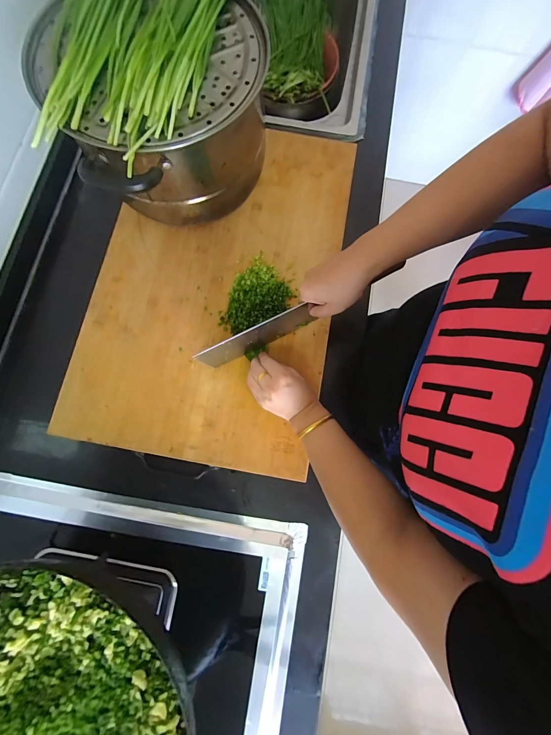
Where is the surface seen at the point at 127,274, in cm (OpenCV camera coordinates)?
(-24.5, -15.4, 48.6)

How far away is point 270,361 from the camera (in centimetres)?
40.3

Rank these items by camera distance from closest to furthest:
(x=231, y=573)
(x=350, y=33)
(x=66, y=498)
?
(x=66, y=498)
(x=231, y=573)
(x=350, y=33)

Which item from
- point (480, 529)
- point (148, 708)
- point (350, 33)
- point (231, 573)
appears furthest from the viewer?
point (350, 33)

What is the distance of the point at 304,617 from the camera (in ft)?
1.40

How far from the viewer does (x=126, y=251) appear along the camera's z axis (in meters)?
0.49

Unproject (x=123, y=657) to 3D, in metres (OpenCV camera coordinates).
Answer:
(-0.152, 0.291, 0.312)

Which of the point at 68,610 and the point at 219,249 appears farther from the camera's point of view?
the point at 219,249

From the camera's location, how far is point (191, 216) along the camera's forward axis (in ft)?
1.46

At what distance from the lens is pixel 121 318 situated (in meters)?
0.47

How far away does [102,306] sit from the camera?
18.81 inches

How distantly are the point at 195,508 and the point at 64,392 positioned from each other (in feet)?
0.86

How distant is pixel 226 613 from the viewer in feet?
1.82

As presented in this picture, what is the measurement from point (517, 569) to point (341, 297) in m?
0.27

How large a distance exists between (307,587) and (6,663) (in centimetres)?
33.8

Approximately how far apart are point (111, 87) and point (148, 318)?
284mm

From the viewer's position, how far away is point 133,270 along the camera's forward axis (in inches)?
19.18

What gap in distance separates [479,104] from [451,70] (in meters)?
0.21

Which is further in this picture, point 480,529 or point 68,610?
point 68,610

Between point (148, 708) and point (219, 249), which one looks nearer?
point (148, 708)

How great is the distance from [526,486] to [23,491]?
1.948ft

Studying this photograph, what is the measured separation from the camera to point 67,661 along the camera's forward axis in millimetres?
328

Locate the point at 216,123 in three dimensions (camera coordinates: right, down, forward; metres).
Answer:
(-0.068, -0.283, 0.330)
